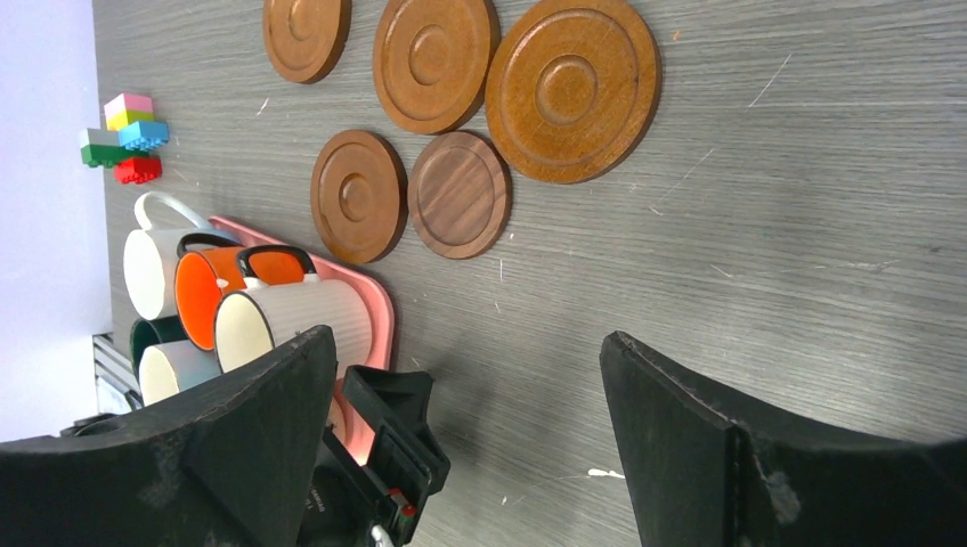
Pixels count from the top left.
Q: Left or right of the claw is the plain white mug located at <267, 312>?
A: The answer is left.
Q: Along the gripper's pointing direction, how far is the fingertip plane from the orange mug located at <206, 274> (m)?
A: Looks like 0.185 metres.
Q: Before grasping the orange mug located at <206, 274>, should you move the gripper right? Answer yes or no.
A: No.
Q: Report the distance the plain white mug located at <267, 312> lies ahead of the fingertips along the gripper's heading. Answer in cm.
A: Approximately 12.3 centimetres.
